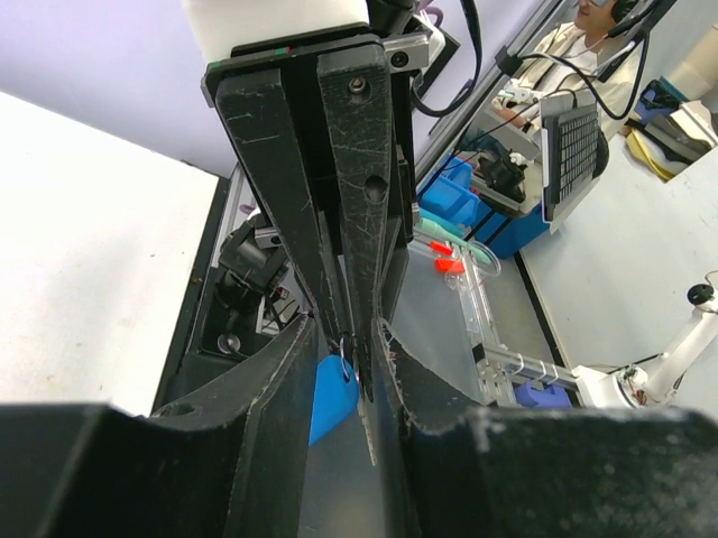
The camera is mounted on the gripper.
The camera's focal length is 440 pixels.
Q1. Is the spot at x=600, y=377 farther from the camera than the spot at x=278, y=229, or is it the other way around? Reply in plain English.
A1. the spot at x=600, y=377

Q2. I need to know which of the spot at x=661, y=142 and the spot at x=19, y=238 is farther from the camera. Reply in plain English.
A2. The spot at x=661, y=142 is further.

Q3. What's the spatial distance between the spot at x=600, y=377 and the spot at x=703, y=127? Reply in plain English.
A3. Best guess: 207.7 cm.

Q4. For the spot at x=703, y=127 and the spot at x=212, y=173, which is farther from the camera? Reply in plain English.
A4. The spot at x=703, y=127, I'd say.

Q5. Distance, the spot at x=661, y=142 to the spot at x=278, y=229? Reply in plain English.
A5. About 282.7 cm, straight-line.

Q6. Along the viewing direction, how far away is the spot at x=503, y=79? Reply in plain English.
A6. It's roughly 65.9 cm from the lens.

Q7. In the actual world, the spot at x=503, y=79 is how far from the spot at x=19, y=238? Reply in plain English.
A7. Straight line: 68.9 cm.

